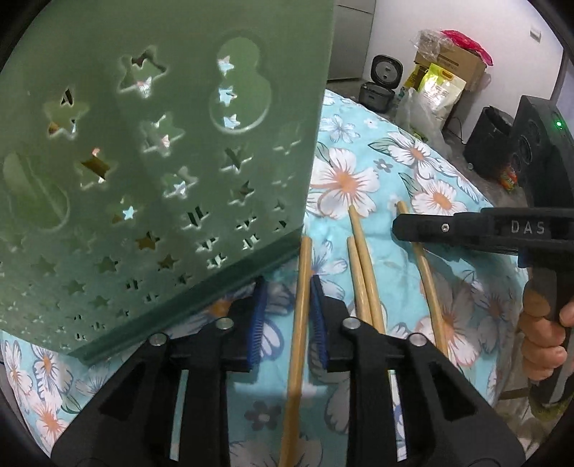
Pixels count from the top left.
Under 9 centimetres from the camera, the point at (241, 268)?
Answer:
no
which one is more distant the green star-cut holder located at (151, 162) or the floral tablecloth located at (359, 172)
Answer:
floral tablecloth
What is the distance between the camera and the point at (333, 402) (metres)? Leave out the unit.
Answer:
0.084
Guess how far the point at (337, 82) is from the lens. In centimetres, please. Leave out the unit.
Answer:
165.1
